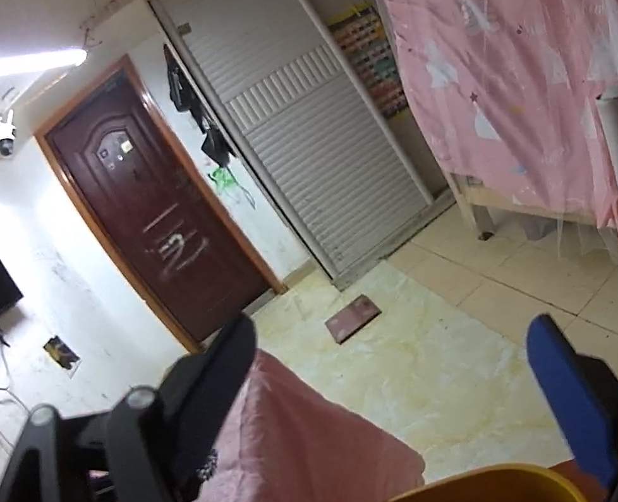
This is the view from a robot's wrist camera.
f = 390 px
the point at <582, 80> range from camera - 73.1 cm.
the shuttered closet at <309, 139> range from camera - 203.1 cm.
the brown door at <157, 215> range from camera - 265.4 cm.
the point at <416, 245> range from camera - 211.8 cm.
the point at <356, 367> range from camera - 157.7 cm.
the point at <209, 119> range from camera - 199.6 cm.
